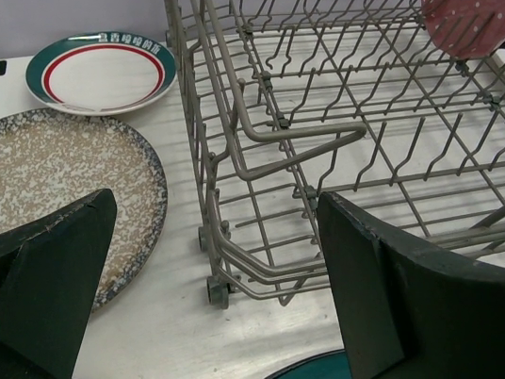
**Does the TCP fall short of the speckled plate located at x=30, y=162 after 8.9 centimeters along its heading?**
Yep

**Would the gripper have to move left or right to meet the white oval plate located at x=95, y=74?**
Left

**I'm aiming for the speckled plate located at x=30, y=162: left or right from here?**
Left

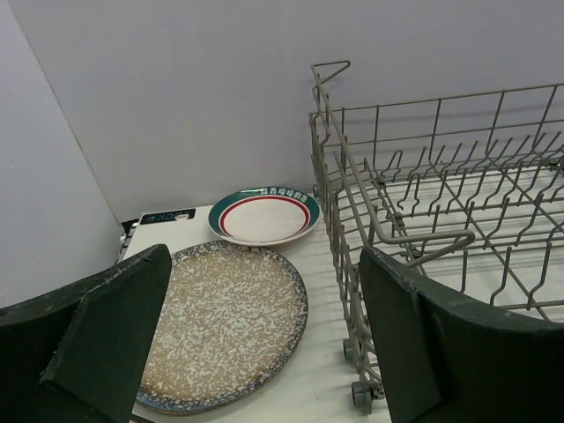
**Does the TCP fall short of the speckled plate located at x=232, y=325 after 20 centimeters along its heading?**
Nope

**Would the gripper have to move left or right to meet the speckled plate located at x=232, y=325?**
Left

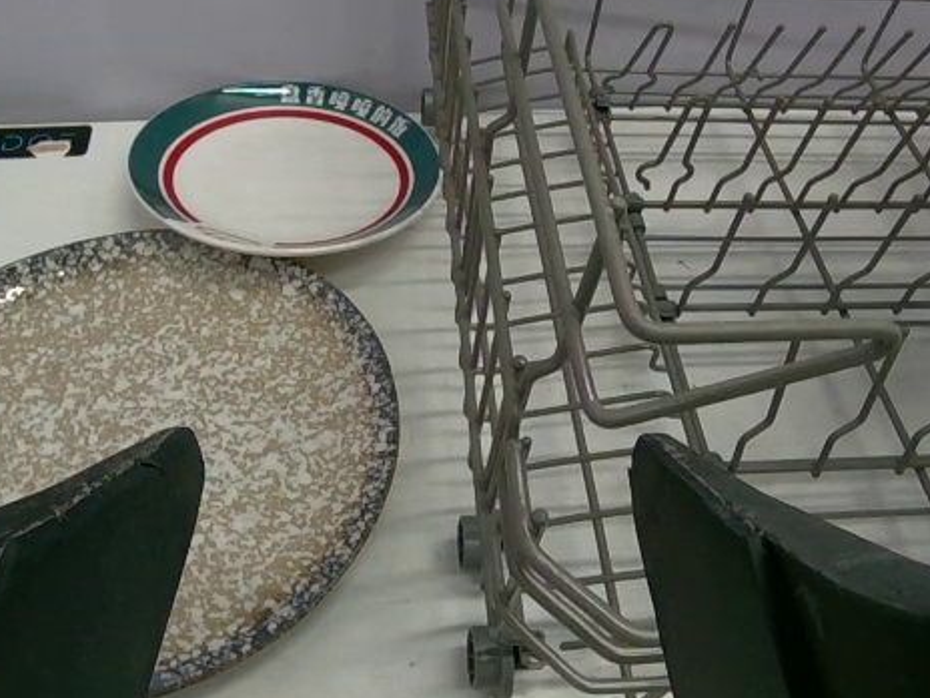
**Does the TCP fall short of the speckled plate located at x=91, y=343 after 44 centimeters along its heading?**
Nope

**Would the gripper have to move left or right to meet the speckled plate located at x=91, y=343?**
Left

